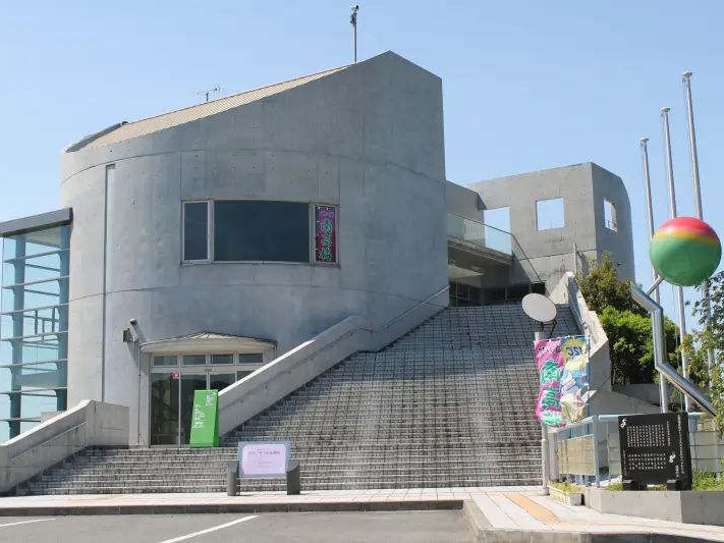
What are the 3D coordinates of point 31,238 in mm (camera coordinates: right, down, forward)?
(-11345, -1117, 34072)

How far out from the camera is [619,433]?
1396 centimetres

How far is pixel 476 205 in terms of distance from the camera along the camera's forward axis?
165ft

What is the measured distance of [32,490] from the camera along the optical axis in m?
22.9

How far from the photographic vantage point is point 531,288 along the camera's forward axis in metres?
47.0

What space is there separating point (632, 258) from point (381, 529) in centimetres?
4036

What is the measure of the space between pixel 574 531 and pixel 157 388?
2148cm

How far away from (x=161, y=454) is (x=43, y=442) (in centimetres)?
288

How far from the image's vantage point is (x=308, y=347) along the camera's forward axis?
1113 inches

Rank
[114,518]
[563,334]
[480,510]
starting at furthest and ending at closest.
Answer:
1. [563,334]
2. [114,518]
3. [480,510]

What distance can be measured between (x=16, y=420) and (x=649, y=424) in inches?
965

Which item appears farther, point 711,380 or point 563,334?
point 563,334

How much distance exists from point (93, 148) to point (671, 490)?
2511 centimetres

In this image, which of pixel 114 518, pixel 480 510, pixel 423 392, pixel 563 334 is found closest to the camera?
pixel 480 510

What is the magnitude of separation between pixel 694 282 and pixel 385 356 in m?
16.3

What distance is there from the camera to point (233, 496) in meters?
20.0

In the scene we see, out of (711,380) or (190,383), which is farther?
(190,383)

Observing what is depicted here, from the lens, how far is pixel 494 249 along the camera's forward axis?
4492 centimetres

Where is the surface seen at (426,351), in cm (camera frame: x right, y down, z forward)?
(199, 249, 3074)

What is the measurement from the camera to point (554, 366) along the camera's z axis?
1794cm

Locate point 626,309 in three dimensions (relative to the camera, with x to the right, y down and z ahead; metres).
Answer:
(10.43, 1.48, 39.09)

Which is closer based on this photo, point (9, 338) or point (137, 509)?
point (137, 509)

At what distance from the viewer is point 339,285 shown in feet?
106
